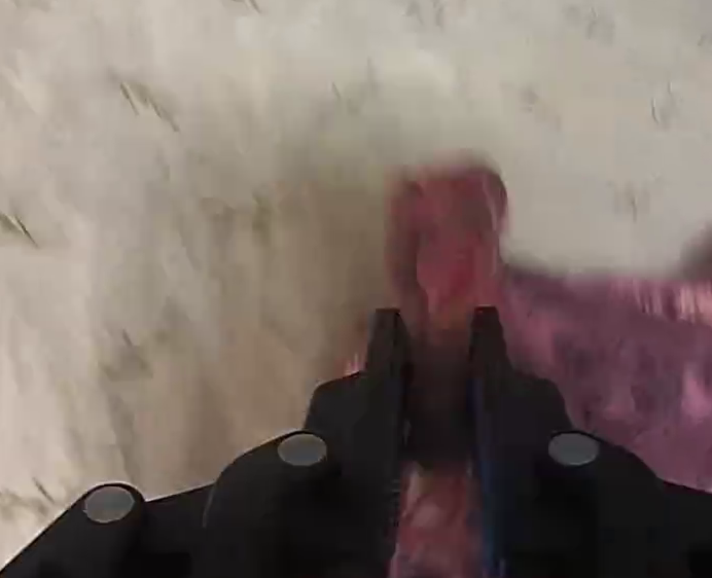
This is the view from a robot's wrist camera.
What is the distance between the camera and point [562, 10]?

8.3 in or so.

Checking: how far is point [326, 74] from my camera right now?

It's roughly 7.1 in from the lens.

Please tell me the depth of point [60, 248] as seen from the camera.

The depth is 5.5 in.

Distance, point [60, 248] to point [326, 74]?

They're about 3.6 in apart.

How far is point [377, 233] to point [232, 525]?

It's about 4.6 in.

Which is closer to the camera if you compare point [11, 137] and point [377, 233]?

The nearer one is point [11, 137].

